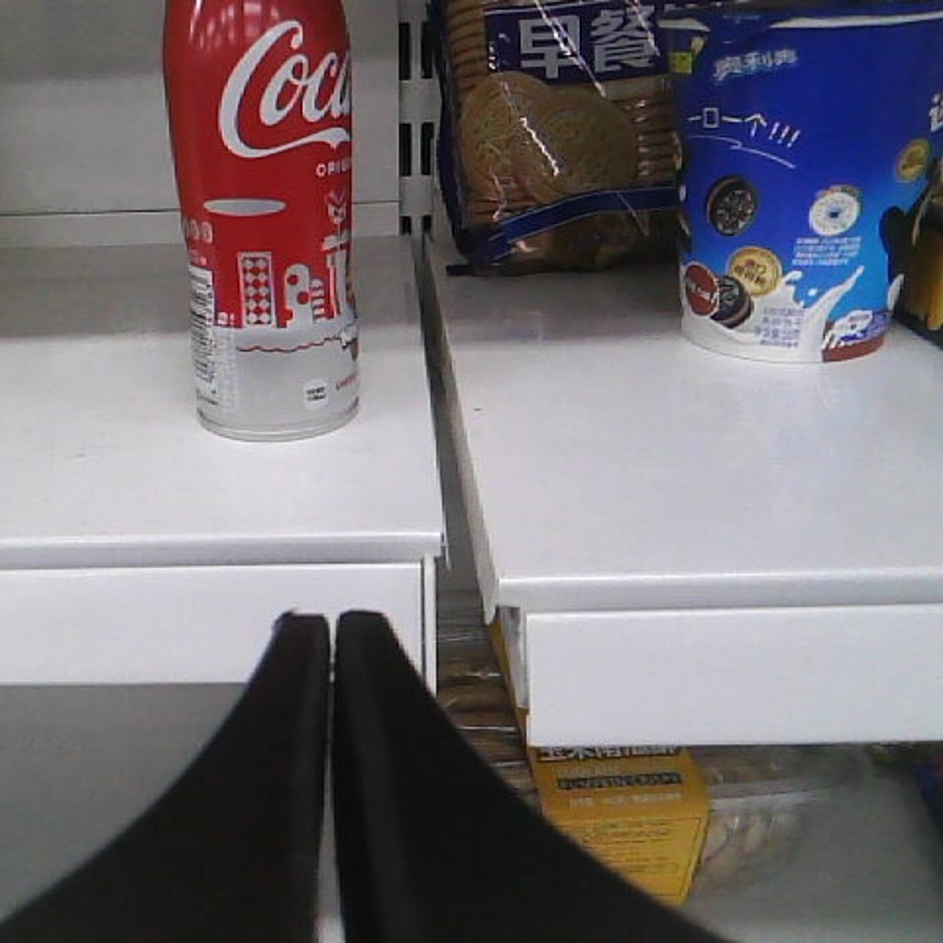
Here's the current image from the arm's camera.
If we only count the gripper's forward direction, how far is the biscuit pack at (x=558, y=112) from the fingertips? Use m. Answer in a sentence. In the gripper's forward direction, the gap from the tips to the biscuit pack at (x=558, y=112) measures 0.334 m.
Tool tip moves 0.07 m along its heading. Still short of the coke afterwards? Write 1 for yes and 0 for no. 1
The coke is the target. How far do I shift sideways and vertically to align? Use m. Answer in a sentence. The alignment correction needed for the coke in the tool frame is 0.017 m left and 0.070 m up.
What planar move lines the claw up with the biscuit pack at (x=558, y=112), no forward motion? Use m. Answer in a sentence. In its own frame, the gripper should go toward the biscuit pack at (x=558, y=112) by 0.100 m right and 0.052 m up.
